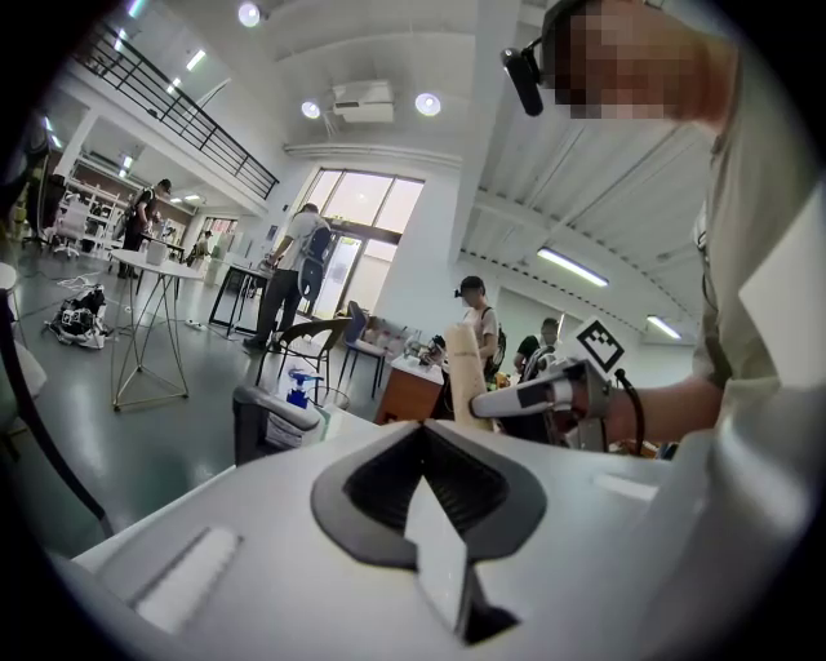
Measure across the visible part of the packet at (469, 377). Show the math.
Actual span ≈ 3.5 cm
Opposite edges: (451, 381), (481, 375)
Apparent span = √((481 - 451)² + (381 - 375)²) = 31 px
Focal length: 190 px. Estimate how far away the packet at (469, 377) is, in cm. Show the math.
Distance from the camera = focal length · actual span / apparent span = 190 · 3.5 / 31 = 21.5 cm
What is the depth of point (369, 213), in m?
4.457
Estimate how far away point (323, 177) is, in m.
4.618
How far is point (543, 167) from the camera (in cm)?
135.0
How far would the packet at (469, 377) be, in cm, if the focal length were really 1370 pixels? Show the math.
Distance from the camera = focal length · actual span / apparent span = 1370 · 3.5 / 31 = 154.7 cm
